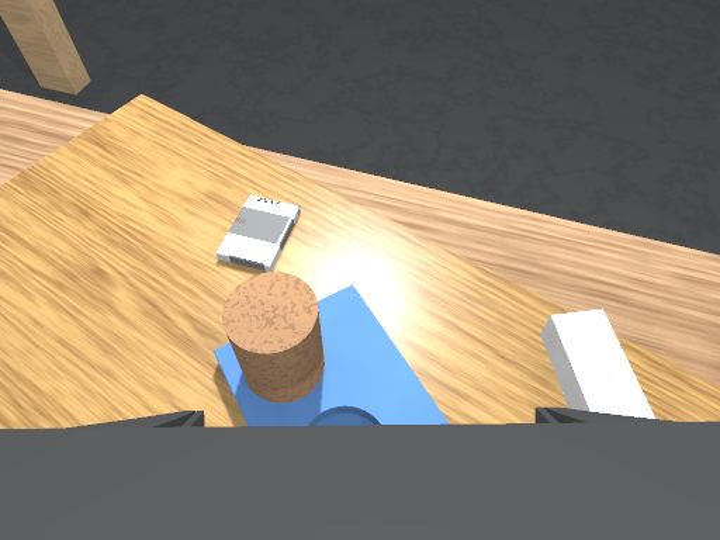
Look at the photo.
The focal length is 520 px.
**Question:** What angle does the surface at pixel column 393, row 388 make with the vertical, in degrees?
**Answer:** 90

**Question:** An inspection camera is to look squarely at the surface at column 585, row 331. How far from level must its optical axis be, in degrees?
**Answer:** 90

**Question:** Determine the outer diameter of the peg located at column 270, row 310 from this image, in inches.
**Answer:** 1.6

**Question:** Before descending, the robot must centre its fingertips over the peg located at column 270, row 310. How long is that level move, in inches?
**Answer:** 2.8

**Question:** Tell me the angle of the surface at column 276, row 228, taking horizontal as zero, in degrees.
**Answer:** 0

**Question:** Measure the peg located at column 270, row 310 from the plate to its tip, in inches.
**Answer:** 2.0

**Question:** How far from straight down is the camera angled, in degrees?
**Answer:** 36

